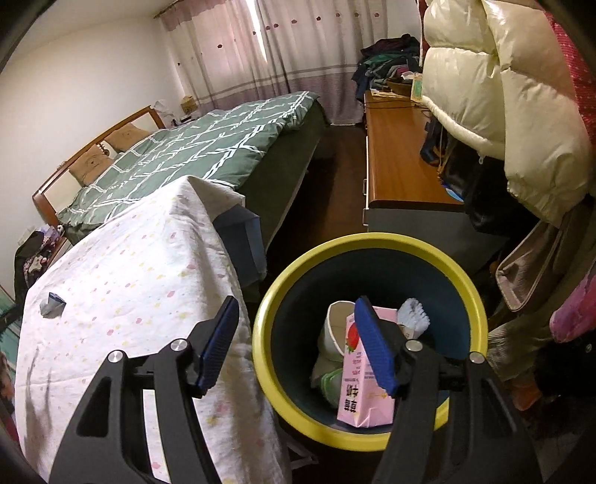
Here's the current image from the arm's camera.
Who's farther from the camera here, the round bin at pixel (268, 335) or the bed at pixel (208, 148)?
bed

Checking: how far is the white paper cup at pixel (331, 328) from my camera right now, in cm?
24.4

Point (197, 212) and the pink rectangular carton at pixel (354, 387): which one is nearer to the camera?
pink rectangular carton at pixel (354, 387)

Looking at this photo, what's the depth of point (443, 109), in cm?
25.1

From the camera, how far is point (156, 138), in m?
1.949

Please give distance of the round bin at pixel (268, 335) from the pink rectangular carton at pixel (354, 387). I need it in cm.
9.8

